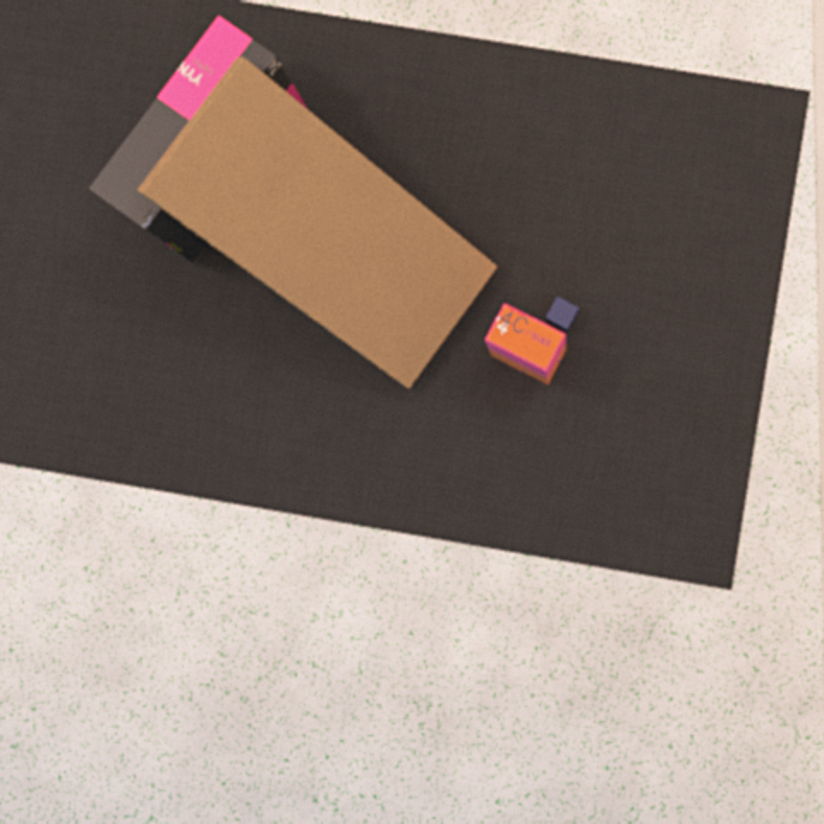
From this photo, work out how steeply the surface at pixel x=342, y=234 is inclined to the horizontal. 32°
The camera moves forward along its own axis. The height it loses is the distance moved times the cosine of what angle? 8°
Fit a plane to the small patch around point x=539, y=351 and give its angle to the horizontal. 0°
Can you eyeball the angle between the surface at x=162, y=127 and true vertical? 90°
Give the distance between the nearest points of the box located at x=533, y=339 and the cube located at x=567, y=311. 1.2 cm
